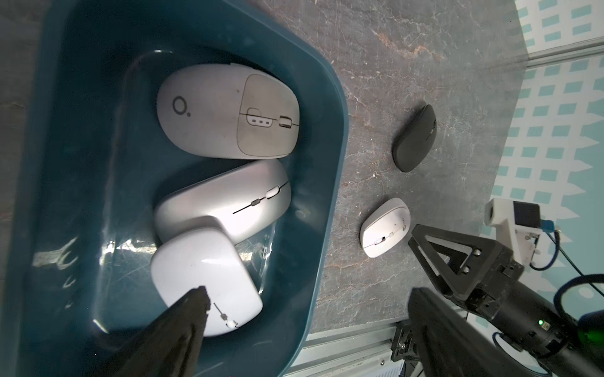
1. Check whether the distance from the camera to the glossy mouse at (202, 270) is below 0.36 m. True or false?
true
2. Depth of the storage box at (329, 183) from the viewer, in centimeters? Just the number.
17.7
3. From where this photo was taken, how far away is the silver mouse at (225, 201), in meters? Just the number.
0.161
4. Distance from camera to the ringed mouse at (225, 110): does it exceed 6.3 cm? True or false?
true
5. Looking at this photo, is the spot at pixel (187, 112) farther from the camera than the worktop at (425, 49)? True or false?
false
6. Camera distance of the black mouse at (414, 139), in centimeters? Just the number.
30.7
